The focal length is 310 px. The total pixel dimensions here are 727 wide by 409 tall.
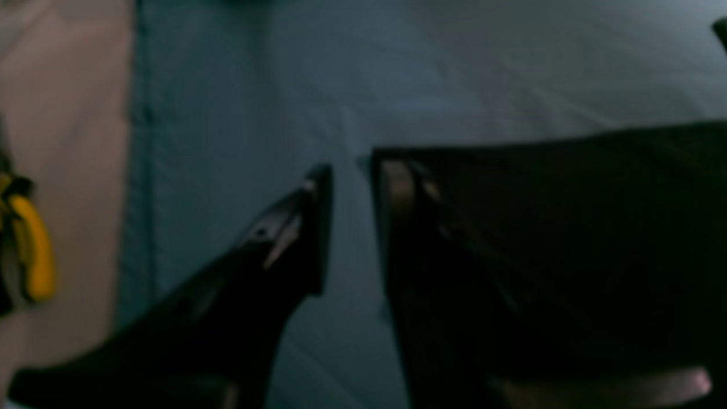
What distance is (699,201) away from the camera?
0.854 ft

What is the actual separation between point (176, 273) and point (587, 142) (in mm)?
350

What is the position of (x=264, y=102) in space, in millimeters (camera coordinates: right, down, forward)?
(-85, -87, 271)

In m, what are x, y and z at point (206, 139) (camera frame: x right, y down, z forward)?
(-0.129, -0.053, 0.258)

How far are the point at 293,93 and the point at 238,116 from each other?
51 mm

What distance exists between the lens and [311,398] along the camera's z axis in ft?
0.662

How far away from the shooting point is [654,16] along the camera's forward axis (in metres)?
0.325

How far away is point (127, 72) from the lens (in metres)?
0.276

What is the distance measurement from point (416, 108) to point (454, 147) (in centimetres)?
4.9

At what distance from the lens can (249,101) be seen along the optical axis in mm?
272

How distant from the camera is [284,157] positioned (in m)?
0.256

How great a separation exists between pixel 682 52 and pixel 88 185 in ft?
1.845

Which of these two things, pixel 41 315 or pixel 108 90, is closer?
pixel 41 315

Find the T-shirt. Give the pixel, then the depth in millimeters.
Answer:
(569,229), 247 millimeters

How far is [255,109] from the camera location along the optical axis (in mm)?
269

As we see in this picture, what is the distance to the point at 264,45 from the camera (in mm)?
291

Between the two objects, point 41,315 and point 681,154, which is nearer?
point 41,315

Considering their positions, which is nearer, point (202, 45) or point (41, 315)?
point (41, 315)
